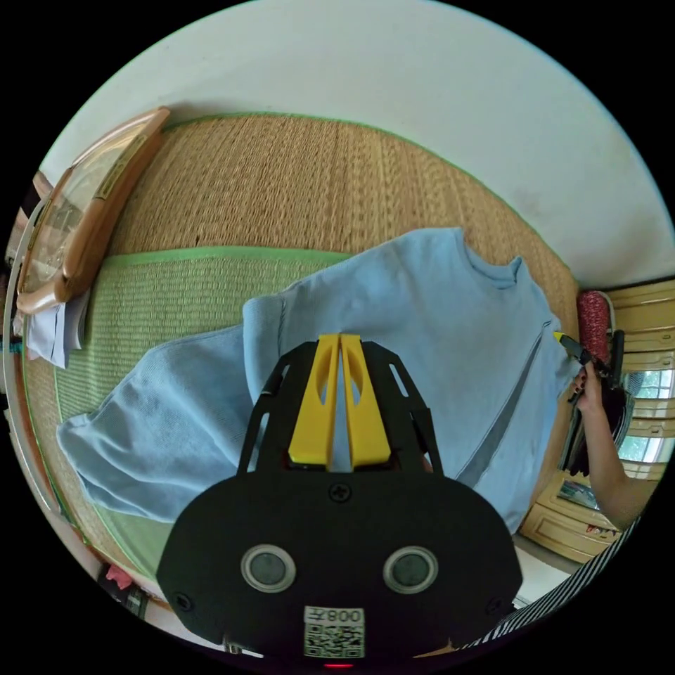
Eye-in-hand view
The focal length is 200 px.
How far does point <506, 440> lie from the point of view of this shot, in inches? approximately 11.6 in
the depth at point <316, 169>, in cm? approximately 21.1 cm
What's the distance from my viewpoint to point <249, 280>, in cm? approximately 19.3 cm
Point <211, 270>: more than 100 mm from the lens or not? yes
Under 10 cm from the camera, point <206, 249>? no
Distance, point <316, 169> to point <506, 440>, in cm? approximately 59.1 cm
